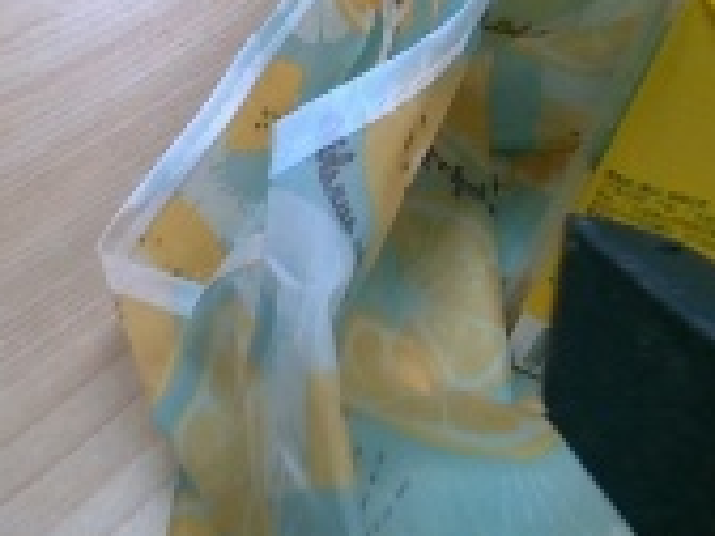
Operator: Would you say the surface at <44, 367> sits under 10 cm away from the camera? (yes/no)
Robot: No
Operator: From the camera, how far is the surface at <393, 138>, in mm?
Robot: 147 mm
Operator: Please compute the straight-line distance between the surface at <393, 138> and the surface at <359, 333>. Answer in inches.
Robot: 3.1 in
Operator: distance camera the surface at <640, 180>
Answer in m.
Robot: 0.157 m
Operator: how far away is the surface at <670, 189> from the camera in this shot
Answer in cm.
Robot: 15.6 cm
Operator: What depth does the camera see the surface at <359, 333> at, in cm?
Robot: 21.8 cm
